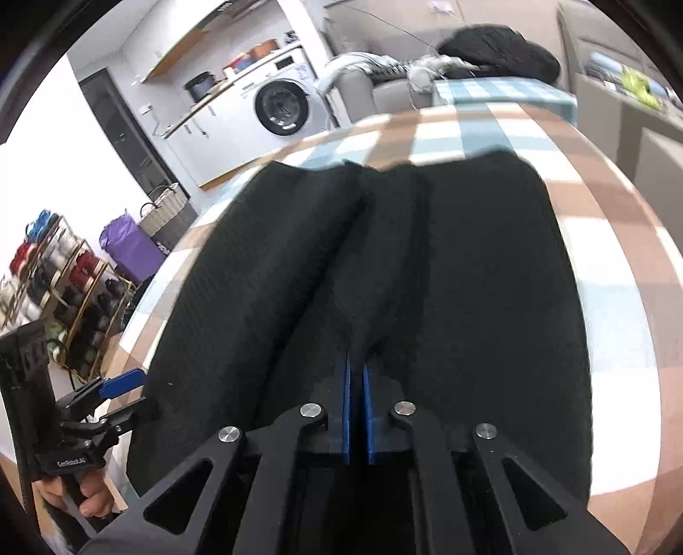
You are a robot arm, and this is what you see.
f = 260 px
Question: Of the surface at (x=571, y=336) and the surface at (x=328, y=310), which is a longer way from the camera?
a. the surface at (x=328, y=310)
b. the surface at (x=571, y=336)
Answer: a

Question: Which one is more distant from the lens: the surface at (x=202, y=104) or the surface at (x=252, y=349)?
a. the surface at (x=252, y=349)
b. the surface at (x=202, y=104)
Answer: b

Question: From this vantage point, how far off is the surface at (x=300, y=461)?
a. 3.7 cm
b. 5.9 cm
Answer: b

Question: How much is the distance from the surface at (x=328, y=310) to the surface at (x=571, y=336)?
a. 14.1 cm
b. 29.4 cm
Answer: a

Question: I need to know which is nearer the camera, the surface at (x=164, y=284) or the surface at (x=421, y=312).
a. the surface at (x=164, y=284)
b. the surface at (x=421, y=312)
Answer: b

